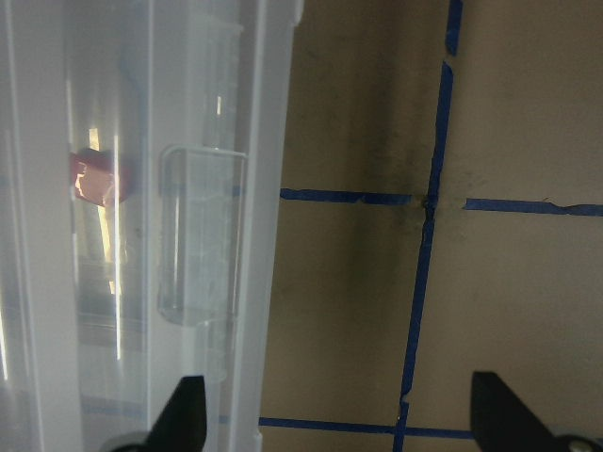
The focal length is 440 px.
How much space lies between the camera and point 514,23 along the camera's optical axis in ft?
1.09

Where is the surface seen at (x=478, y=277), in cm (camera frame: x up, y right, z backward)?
(-4.9, 15.4, -39.2)

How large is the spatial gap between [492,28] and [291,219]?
0.22 metres

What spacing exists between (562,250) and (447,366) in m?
0.15

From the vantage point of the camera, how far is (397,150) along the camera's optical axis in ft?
1.19

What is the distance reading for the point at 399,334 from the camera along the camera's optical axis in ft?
1.35

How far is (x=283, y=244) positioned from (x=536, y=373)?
27.3 cm

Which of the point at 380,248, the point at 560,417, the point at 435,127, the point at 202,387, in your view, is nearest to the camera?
the point at 202,387

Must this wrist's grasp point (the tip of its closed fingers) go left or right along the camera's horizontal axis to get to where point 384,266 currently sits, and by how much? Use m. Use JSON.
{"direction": "right", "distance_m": 0.059}

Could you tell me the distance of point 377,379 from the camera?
42.5cm

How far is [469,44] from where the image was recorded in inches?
13.35

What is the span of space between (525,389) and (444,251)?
0.547ft

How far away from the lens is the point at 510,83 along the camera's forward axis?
34.5 centimetres

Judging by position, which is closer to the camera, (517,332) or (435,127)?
(435,127)

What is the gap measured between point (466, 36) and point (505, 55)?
0.112ft

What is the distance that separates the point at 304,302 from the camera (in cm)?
40.6

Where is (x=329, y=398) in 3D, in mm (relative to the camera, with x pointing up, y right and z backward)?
(-175, 22, -433)

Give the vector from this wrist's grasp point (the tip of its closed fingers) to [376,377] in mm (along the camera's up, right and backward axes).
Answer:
(-90, 57, -264)

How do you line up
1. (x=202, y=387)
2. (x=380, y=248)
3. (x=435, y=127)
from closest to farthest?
(x=202, y=387) → (x=435, y=127) → (x=380, y=248)

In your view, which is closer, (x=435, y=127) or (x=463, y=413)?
(x=435, y=127)

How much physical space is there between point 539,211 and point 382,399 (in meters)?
0.23

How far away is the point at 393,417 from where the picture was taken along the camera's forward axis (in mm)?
436

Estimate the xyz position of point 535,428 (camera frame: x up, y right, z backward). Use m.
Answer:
(-0.053, 0.058, -0.111)

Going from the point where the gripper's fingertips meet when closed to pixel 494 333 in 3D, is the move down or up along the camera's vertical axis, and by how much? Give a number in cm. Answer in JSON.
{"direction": "down", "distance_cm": 4.3}

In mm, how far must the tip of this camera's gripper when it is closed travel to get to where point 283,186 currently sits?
238

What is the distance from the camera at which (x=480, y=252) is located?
38.5cm

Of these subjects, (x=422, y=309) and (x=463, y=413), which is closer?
(x=422, y=309)
